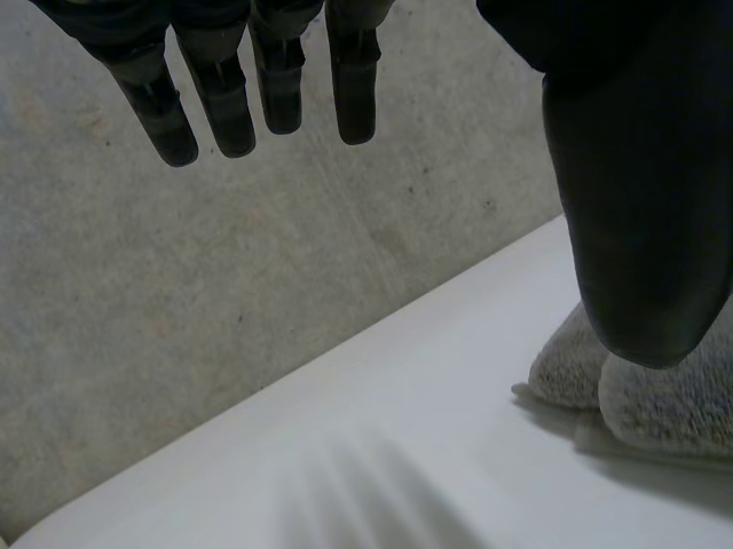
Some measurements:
Compared with the spot at pixel [290, 435], the spot at pixel [37, 516] is farther from the lens by 10.5 cm.
Compared with the spot at pixel [8, 366], the spot at pixel [510, 182] is farther from the lens by 20.2 cm.
Compared with the spot at pixel [357, 446], the spot at pixel [107, 523] is farther from the lens by 8.5 cm.
The spot at pixel [100, 246] is at a depth of 55.6 cm.
Straight-line distance, the spot at pixel [357, 446] to the spot at pixel [100, 246]: 41.8 cm.
